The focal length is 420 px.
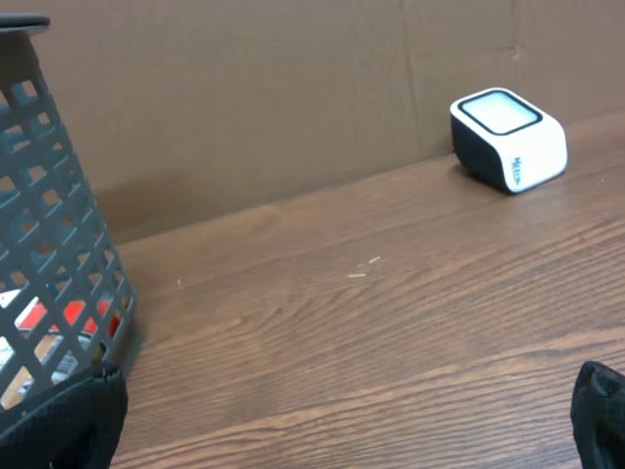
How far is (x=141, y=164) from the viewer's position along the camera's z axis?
0.628 meters

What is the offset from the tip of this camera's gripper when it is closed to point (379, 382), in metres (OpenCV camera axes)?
(0.043, 0.073, 0.209)

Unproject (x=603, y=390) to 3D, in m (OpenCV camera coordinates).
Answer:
(0.053, 0.028, 0.072)

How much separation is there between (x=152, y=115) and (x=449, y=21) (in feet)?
1.369

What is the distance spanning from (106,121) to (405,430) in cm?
55.3

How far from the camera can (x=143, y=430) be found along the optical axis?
0.294 feet

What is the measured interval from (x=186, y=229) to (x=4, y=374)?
0.411 m

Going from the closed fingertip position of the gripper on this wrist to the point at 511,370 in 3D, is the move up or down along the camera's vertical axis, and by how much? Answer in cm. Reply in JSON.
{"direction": "down", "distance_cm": 5.9}

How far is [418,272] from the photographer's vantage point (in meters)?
0.398

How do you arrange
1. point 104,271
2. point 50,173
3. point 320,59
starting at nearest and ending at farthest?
point 50,173 → point 104,271 → point 320,59

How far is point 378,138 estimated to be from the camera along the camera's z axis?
2.008ft

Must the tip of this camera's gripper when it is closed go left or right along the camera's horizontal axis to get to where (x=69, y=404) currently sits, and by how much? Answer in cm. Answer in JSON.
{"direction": "left", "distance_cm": 4.7}

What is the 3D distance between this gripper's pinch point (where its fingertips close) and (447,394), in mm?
216

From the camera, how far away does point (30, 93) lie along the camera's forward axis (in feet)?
1.092

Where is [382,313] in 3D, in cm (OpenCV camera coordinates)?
(6.1, 6.9, 36.6)

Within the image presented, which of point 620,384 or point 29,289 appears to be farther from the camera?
point 29,289

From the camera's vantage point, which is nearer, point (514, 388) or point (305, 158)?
point (514, 388)

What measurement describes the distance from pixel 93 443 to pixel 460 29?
608 millimetres

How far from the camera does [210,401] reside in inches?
13.15

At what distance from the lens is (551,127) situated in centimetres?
45.5

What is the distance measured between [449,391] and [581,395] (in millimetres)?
225

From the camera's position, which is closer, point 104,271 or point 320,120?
point 104,271

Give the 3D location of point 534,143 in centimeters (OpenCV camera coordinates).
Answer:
(24.5, -10.0, 44.8)

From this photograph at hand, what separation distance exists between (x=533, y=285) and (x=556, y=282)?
1.9 centimetres

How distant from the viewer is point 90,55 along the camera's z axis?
55.9cm

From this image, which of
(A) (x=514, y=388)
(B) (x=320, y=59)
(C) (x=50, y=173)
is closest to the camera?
(A) (x=514, y=388)

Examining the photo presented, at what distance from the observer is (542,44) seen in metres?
0.554
